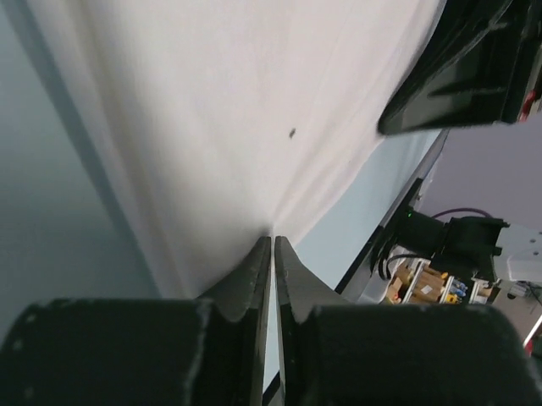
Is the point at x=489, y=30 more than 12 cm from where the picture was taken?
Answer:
yes
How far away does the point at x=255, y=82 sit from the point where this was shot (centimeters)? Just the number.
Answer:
11.1
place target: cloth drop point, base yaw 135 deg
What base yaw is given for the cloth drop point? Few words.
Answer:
135 deg
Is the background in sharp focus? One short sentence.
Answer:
No, the background is soft and blurry.
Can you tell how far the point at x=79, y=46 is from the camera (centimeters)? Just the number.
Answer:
6.1
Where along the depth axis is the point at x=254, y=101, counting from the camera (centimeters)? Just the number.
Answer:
11.4
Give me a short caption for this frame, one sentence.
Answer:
A black gripper closes on a pale cloth over a light surface.
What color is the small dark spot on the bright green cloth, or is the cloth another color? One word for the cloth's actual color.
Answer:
White
